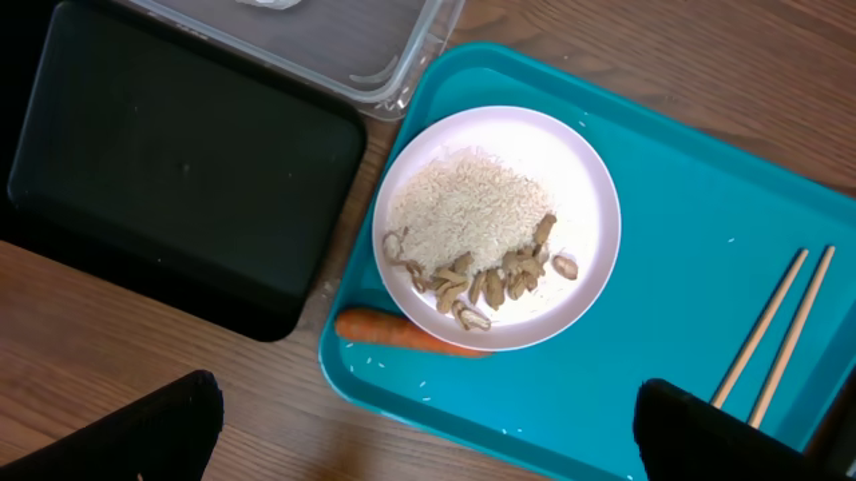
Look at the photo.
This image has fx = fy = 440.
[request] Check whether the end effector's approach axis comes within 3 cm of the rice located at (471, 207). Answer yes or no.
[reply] no
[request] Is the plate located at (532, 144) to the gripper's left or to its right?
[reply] Should be right.
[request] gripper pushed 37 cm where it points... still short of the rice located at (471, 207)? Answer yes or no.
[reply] no
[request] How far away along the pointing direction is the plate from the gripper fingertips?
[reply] The plate: 25.6 cm.
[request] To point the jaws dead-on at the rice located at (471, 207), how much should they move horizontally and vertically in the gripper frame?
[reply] Move 3.2 cm to the right and 5.1 cm down.
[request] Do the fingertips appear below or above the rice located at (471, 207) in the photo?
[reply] In the photo, the fingertips are below the rice located at (471, 207).
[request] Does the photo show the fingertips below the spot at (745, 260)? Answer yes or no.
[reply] Yes.
